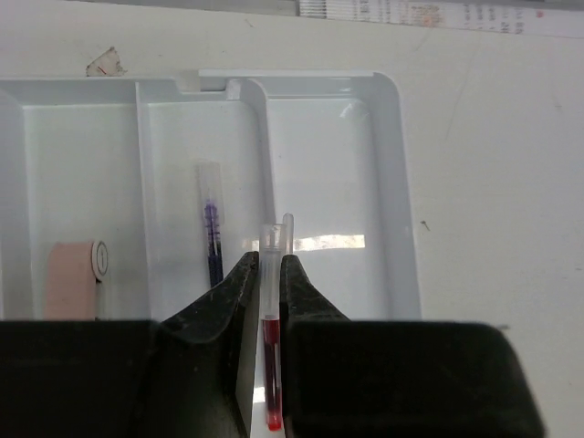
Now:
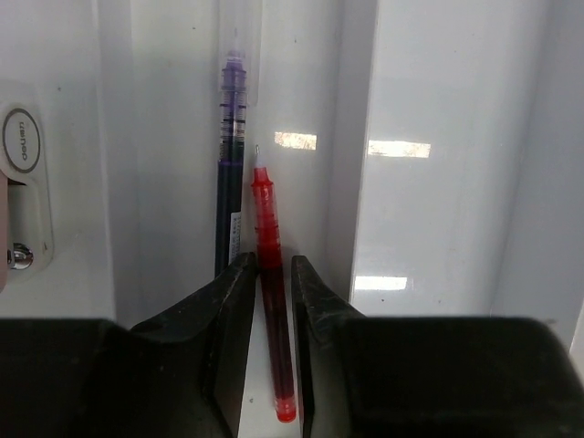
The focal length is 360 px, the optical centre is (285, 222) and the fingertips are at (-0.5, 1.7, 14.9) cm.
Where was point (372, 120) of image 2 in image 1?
[279, 216]
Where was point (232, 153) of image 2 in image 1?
[215, 251]
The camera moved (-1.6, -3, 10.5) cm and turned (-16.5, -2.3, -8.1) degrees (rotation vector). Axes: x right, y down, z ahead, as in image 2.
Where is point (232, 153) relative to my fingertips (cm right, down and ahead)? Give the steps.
In image 1: (215, 251)
Lens distortion: small, but there's too little parallax to triangulate reliably
Estimated depth ≈ 13.2 cm
Right of the camera = (x - centre x) * depth / focal length = (232 - 285) * 13.2 / 360 = -1.9 cm
Down from the camera = (y - centre y) * depth / focal length = (153 - 222) * 13.2 / 360 = -2.5 cm
Offset = (right, down, depth) - fingertips = (-1.9, -2.5, 13.2) - (-0.5, 1.7, 14.9) = (-1.4, -4.2, -1.7) cm
Between the fingers? no
